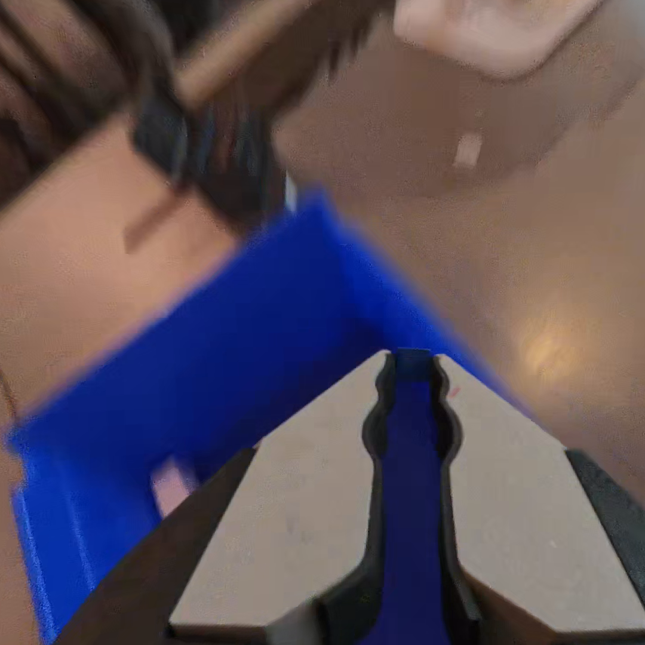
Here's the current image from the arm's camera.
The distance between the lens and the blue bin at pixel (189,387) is 310 mm.
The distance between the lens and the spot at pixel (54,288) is 515 mm.
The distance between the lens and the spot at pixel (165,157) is 426 mm.
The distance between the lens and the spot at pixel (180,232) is 481 mm.
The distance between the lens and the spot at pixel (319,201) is 275 mm.
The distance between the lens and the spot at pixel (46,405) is 279 mm.
